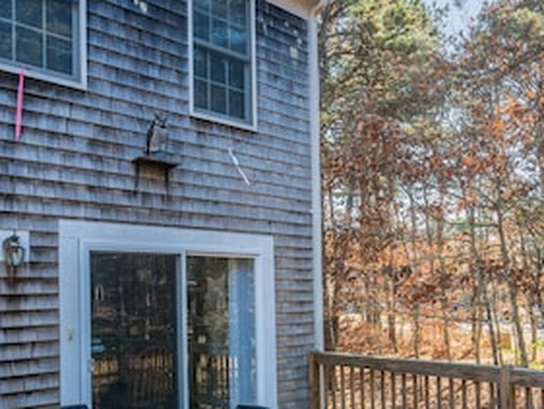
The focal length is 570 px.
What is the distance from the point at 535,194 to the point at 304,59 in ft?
13.8

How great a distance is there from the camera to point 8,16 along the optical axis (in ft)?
15.4

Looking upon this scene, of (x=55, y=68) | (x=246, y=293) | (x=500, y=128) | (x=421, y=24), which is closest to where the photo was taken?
(x=55, y=68)

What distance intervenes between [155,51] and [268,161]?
1.46 metres

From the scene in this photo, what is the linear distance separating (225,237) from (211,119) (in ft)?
3.62

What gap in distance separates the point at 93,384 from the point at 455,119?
7.40 meters

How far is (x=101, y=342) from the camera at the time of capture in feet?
15.3

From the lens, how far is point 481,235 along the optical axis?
9.81 metres

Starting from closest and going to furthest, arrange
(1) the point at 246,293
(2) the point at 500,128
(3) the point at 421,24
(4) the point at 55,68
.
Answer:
(4) the point at 55,68, (1) the point at 246,293, (2) the point at 500,128, (3) the point at 421,24

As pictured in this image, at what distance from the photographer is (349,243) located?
10991 millimetres

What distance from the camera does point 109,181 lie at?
16.1 feet

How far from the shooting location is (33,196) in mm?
4540

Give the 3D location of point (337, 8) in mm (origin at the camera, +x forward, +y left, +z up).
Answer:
(11155, -1304, 3584)

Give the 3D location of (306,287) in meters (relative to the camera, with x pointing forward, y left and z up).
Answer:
(6.21, -0.40, -0.92)

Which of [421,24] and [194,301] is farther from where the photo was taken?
[421,24]

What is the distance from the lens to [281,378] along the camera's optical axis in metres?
5.78

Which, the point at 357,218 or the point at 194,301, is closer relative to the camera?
the point at 194,301

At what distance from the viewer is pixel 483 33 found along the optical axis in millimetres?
8420

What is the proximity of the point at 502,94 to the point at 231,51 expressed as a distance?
15.5ft

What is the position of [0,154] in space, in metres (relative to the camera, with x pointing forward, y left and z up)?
(4.45, 1.85, 0.32)

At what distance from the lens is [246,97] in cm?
604

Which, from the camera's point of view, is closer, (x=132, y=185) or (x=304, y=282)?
(x=132, y=185)

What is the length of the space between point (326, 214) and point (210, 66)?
6227mm
